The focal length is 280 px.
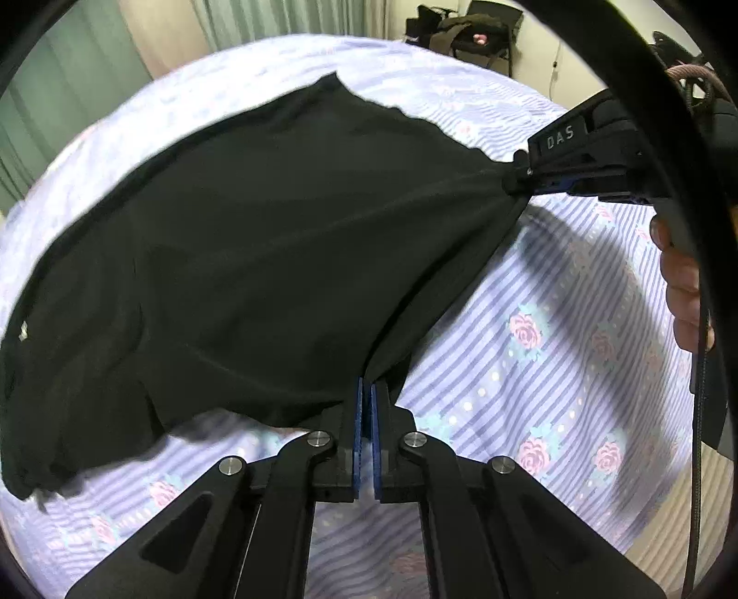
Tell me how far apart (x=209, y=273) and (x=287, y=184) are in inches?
3.43

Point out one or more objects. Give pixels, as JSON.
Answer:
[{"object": "chair", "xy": [466, 32]}, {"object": "black cable", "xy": [698, 414]}]

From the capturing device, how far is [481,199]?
16.5 centimetres

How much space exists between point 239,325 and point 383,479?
4.14 inches

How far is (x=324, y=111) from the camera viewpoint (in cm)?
23.9

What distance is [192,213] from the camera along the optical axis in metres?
0.172

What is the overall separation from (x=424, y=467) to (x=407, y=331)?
78 mm

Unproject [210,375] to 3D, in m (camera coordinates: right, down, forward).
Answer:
(-0.074, 0.030, 0.119)

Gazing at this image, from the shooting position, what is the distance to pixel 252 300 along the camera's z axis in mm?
140

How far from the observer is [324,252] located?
0.491 ft

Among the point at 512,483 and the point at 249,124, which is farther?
the point at 249,124

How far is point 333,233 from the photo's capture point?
153 millimetres

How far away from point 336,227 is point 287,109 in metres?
0.197

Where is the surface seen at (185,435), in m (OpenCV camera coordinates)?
(-0.103, 0.070, 0.127)

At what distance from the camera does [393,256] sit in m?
0.147

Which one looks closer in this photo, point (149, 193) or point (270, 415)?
point (270, 415)

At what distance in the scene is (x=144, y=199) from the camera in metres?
0.185

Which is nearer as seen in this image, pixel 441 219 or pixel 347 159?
pixel 441 219
